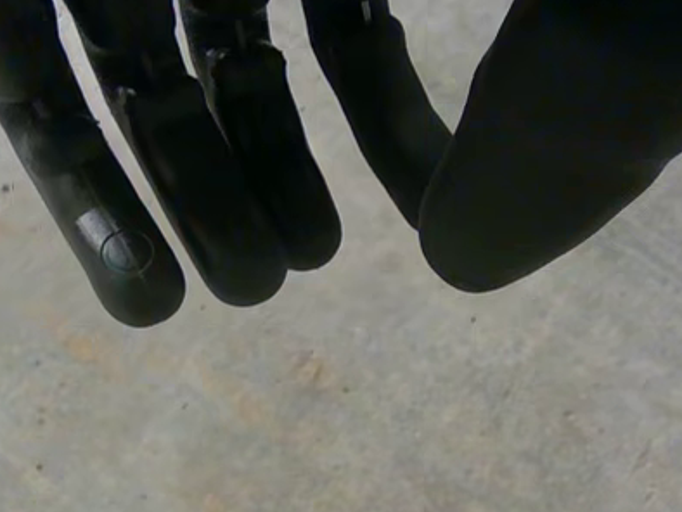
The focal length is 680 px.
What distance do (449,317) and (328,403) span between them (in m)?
0.127

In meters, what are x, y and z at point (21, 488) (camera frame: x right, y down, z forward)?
(-0.285, 0.207, 0.580)

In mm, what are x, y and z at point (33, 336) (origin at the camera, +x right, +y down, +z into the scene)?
(-280, 73, 605)

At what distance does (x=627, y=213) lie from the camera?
59.1 centimetres

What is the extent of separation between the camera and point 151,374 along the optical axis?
591 mm

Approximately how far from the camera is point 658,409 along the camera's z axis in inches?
21.99

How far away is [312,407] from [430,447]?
4.12 inches

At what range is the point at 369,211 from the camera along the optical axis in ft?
1.983

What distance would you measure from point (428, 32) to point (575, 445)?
0.384 m

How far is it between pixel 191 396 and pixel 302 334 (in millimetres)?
112

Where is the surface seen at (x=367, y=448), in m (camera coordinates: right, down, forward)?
(0.022, 0.164, 0.567)

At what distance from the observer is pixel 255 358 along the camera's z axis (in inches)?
23.12

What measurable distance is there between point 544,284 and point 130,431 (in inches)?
14.99

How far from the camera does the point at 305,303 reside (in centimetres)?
59.3

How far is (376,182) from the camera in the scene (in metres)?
0.609

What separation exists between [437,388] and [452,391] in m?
0.013

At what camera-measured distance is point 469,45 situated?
24.72 inches

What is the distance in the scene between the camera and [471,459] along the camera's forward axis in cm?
56.0
